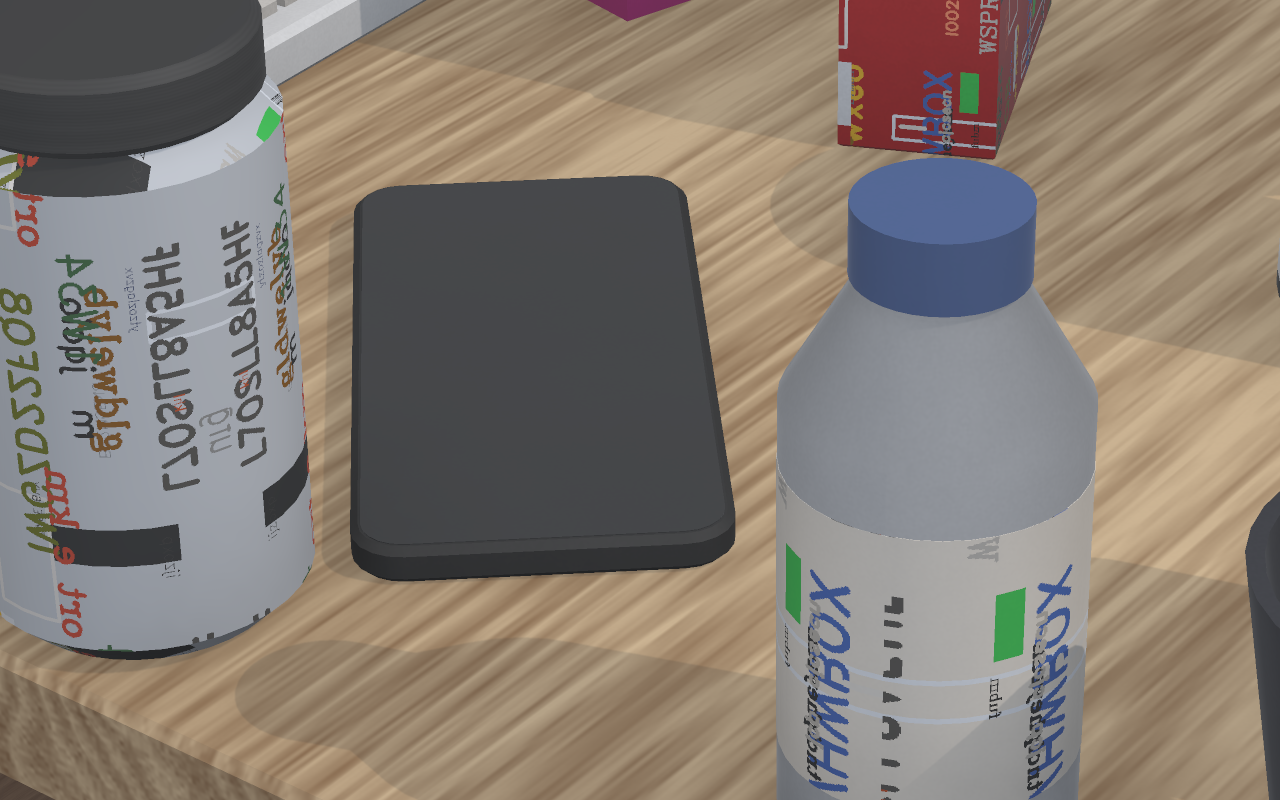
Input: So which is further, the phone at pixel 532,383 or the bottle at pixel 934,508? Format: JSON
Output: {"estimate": "phone"}
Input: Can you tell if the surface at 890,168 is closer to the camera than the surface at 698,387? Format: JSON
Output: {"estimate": true}
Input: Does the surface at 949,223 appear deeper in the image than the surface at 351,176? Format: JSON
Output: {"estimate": false}
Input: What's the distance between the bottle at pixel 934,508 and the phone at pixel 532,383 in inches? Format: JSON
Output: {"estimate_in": 7.3}
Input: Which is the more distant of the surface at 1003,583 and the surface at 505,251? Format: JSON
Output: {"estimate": "surface at 505,251"}
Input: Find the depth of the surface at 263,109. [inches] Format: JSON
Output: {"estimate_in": 26.2}
